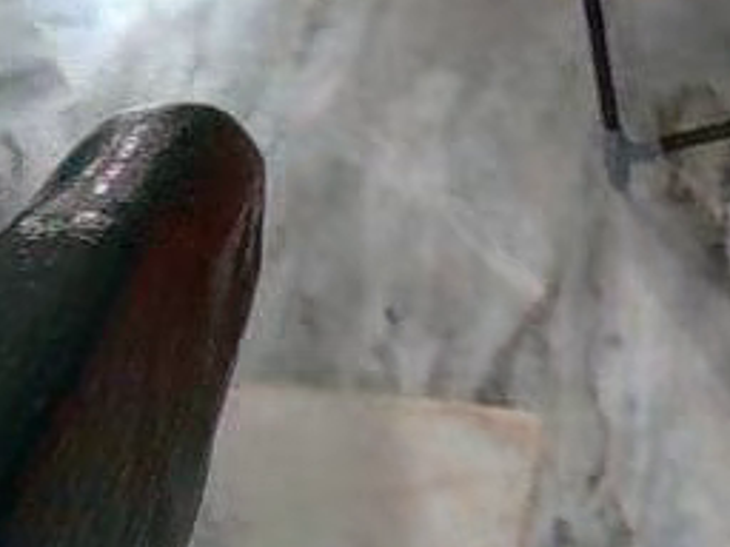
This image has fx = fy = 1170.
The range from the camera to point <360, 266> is 111.8 cm.
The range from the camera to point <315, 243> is 114.8 cm.
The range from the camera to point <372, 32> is 135.7 cm.
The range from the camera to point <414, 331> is 105.6 cm.
